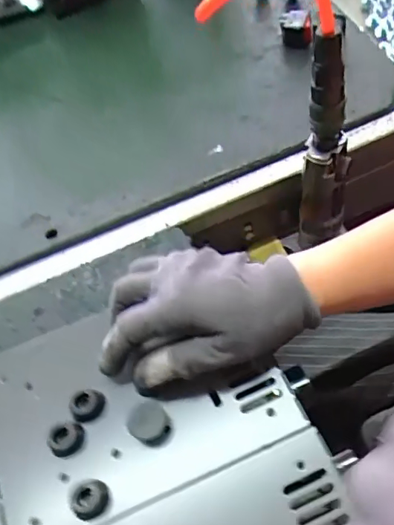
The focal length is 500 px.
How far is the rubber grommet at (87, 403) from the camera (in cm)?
34.9
